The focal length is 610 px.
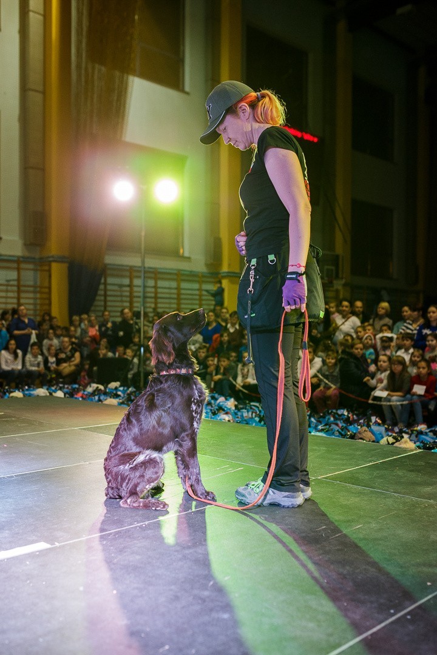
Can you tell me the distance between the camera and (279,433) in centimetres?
259

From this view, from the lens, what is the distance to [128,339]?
10836 millimetres

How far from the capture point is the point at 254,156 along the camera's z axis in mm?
2691

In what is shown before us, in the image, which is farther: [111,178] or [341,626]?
[111,178]

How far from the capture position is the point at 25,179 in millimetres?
11930

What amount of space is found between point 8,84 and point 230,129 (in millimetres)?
10690

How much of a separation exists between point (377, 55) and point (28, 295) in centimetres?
1301

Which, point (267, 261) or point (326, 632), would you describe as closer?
point (326, 632)

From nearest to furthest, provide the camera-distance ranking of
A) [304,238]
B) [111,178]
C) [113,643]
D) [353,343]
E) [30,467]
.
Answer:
[113,643], [304,238], [30,467], [353,343], [111,178]

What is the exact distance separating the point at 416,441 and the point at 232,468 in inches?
101

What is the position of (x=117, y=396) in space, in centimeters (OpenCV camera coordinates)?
(-137, 93, 822)

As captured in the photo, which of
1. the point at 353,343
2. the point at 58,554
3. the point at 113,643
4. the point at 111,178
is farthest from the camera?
the point at 111,178

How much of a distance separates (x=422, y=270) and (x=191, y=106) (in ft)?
29.9

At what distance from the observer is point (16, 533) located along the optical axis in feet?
7.46

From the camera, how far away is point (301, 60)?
16594 millimetres

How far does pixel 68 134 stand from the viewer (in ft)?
40.3

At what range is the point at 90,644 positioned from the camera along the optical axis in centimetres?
146

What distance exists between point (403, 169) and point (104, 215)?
11.0m

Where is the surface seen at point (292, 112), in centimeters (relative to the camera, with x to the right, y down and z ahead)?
(199, -575, 1620)

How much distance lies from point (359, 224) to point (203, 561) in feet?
55.6

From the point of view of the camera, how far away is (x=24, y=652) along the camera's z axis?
1427mm

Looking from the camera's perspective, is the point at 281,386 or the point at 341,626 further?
the point at 281,386

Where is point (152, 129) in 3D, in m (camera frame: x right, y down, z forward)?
(-1.48, -4.44, 13.59)
